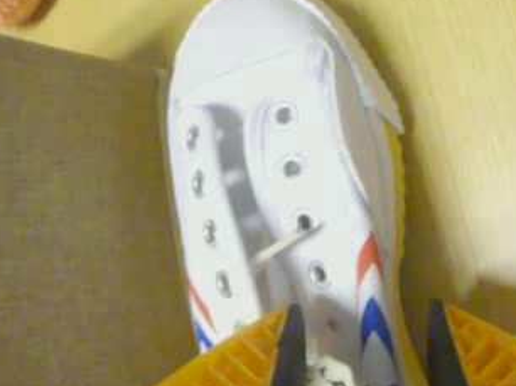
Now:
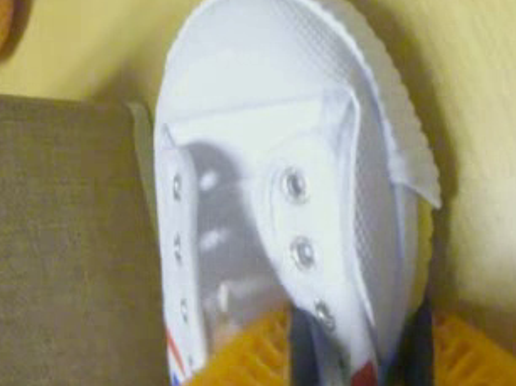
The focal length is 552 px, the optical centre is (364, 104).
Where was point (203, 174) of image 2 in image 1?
[217, 129]
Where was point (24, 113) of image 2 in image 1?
[70, 64]
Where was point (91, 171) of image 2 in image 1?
[120, 120]
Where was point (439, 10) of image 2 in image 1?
[423, 10]
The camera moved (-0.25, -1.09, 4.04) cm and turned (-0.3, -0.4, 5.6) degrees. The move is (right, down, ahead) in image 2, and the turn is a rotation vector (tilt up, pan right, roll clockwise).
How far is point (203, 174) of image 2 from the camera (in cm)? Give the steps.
In image 1: (217, 129)
Lens distortion: too large to triangulate
Depth ≈ 14.5 cm
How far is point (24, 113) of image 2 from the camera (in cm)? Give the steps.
In image 1: (70, 64)
Lens distortion: too large to triangulate
Depth ≈ 17.2 cm
